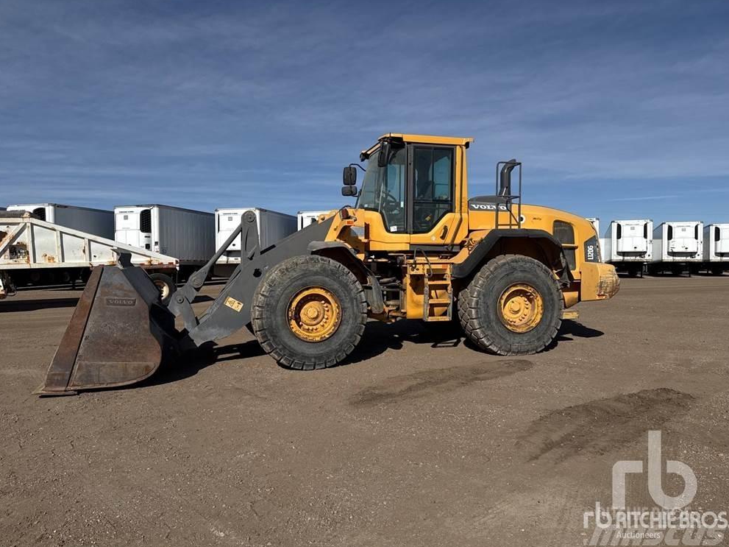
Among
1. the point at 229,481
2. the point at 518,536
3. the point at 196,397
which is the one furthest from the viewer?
the point at 196,397

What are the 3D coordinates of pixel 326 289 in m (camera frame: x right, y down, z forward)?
(-0.47, 0.20, 6.16)

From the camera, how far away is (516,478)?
330 cm

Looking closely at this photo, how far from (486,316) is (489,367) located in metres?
0.81

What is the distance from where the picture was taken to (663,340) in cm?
807

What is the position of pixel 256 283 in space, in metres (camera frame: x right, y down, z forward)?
(-1.36, 0.12, 6.35)

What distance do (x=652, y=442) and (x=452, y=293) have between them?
11.5 ft

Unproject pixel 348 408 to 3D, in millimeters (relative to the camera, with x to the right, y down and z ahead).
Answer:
(-150, 1249, 4658)

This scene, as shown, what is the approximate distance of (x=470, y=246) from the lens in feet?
23.6

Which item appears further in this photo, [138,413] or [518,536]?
[138,413]

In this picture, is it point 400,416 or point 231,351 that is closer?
point 400,416

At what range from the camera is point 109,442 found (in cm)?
391

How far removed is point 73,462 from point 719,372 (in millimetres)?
6665

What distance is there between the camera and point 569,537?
2670 millimetres

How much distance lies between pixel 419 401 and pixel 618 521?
2.21m

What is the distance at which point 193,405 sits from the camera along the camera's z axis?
478cm

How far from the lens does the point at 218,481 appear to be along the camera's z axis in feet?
10.8

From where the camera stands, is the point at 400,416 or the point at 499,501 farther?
the point at 400,416

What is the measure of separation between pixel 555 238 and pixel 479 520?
18.0ft

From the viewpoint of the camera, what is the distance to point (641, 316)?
432 inches

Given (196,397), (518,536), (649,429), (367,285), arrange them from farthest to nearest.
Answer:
1. (367,285)
2. (196,397)
3. (649,429)
4. (518,536)

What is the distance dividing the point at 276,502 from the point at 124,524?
84 cm

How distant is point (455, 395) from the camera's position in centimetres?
503
